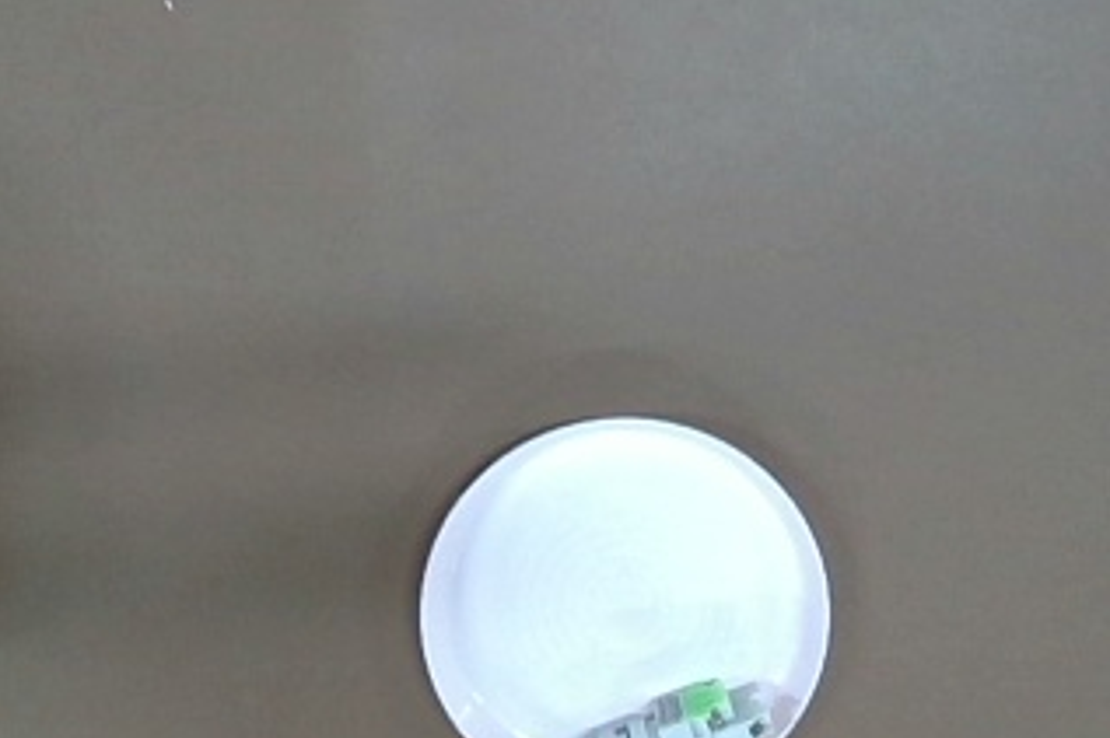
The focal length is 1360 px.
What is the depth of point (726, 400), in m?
0.613
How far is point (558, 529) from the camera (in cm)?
61.4
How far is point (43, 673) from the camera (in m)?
0.635
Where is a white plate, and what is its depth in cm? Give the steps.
Position in the image: (621, 564)
Edge pixels: (421, 613), (828, 613)
Apparent size = 828 - 421 = 407 px
Physical size: about 18.4 cm
Distance = focal length * physical size / apparent size = 1360 * 18.4 / 407 = 61.5 cm
